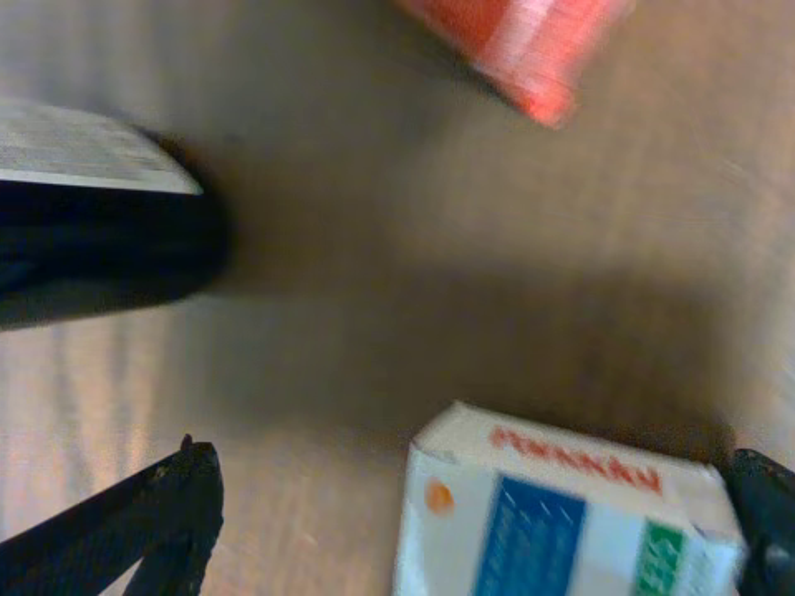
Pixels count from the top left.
Is the dark bottle seen at (88, 230) on the gripper's line, within 0.03m?
=> No.
Sideways adjustment for the slim white cardboard Panadol carton seen at (552, 512)? Answer in a sentence.
=> Measured left/right from the fingertips, the slim white cardboard Panadol carton seen at (552, 512) sits 0.012m right.
How far in front of the tool tip does the dark bottle seen at (88, 230) sit along the gripper's pointing direction, ignoring sideways offset? Answer in a sentence.
=> The fingertips would draw level with the dark bottle seen at (88, 230) after a forward move of 0.018m.
